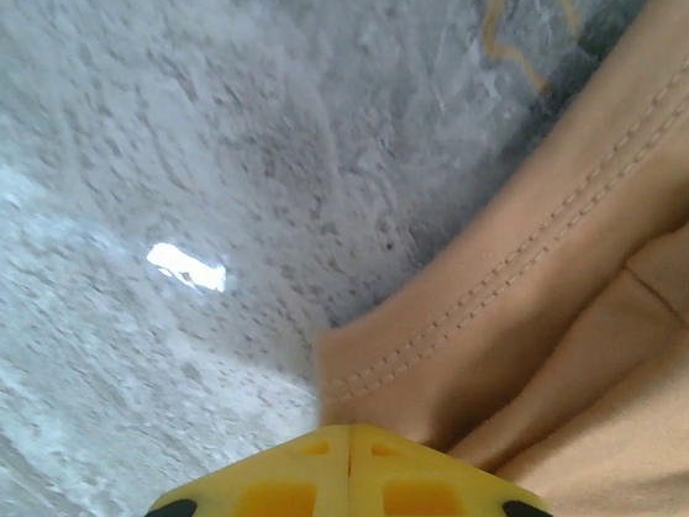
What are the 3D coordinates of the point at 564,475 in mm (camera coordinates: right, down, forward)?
(42, 42, 91)

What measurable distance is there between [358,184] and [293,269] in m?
0.020

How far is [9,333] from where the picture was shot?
9.7 cm

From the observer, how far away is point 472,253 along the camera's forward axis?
0.083 m

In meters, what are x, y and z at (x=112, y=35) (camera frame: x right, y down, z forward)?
(-0.035, -0.034, 0.073)

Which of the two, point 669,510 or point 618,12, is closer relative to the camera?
point 618,12

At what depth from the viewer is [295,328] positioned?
0.312 feet

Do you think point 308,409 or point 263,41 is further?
point 308,409

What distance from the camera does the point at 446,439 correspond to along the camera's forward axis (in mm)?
96

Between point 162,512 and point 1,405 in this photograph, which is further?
point 1,405

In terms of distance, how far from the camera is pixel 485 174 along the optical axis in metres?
0.081

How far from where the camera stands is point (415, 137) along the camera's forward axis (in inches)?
3.11

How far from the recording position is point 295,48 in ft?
0.241

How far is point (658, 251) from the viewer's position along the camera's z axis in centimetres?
8.0

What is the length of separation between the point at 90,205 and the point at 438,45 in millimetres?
64

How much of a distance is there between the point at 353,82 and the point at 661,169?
5.0 centimetres

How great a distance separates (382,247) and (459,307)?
0.057ft

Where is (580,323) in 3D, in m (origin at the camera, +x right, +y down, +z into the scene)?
(0.042, 0.012, 0.085)

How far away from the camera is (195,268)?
0.090 metres

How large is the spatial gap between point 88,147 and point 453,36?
2.40 inches

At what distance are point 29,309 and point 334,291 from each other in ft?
0.198
